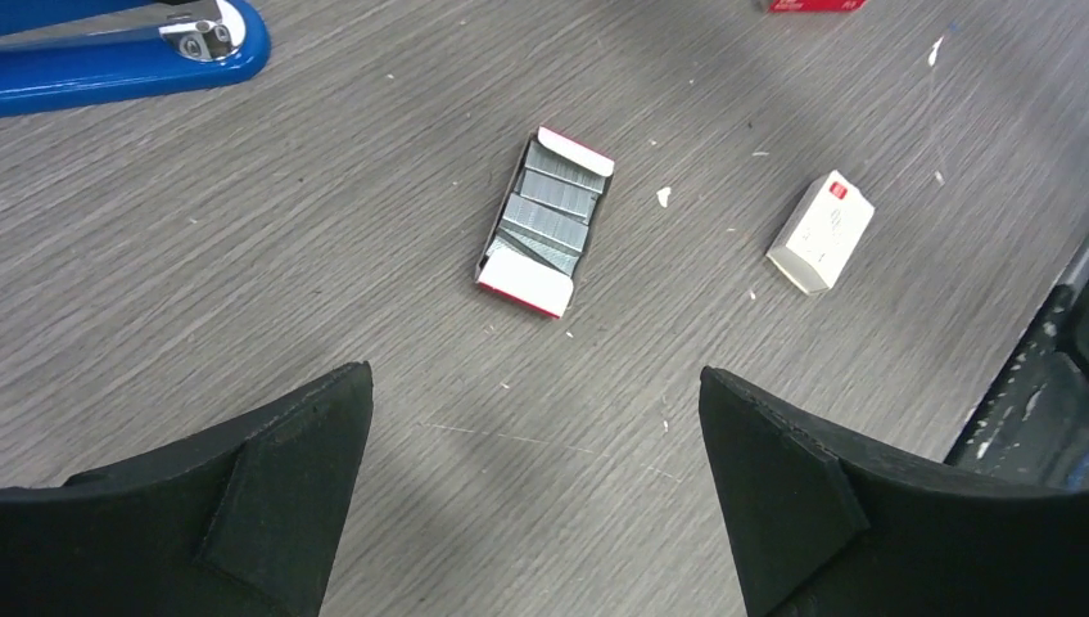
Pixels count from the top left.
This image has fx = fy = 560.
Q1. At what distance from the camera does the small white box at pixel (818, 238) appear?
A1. That's 25.9 cm.

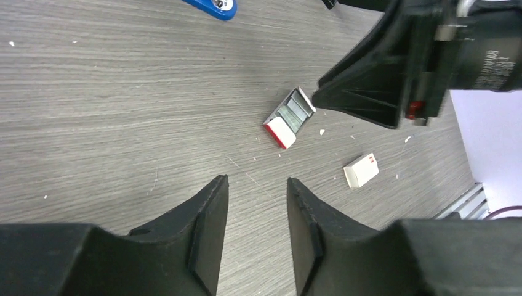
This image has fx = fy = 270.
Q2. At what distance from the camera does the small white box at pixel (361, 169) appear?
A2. That's 35.9 cm.

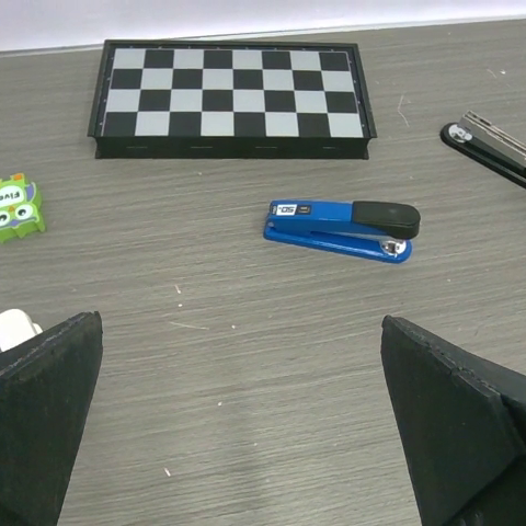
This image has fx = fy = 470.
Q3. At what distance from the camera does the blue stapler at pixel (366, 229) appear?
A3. That's 45.5 cm.

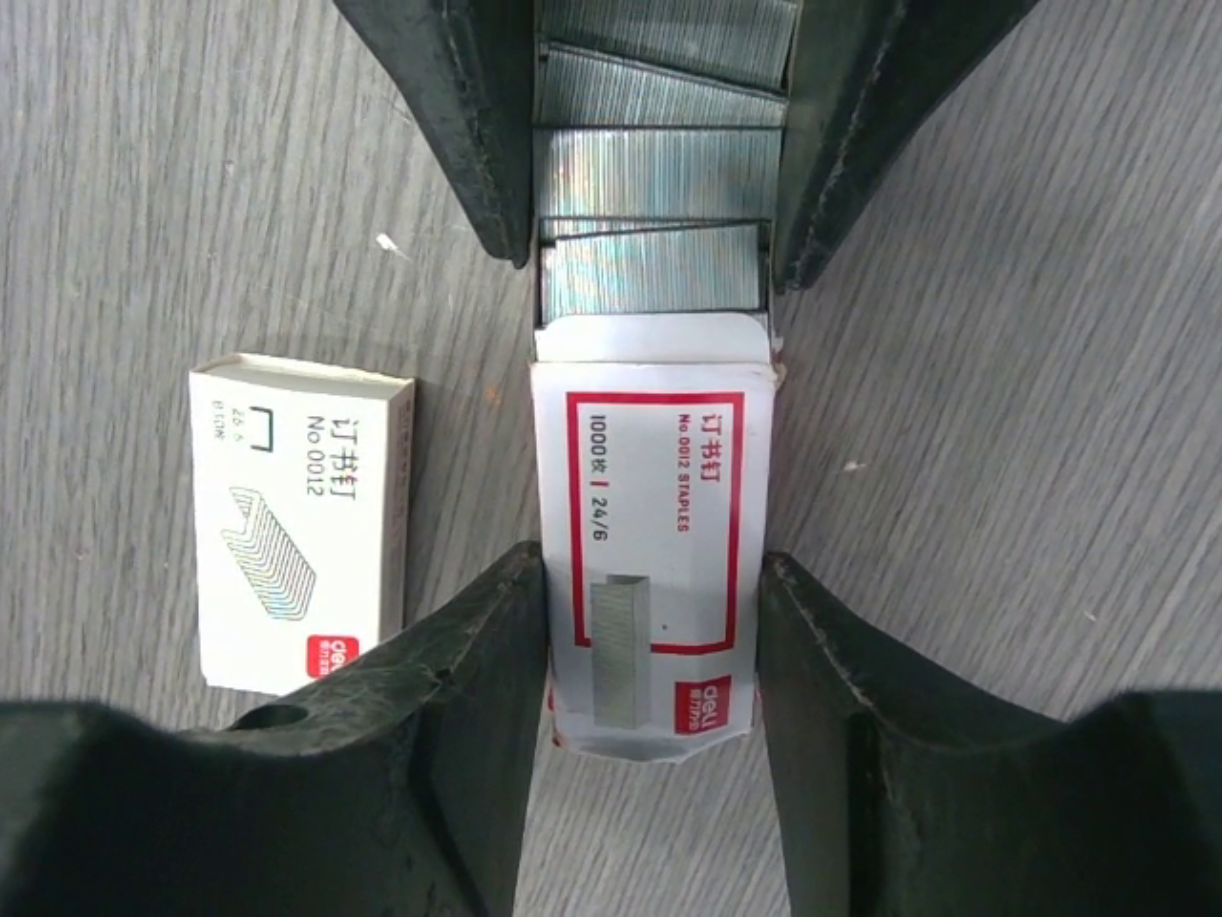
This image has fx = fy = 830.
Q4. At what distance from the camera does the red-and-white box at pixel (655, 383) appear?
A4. That's 12.1 cm.

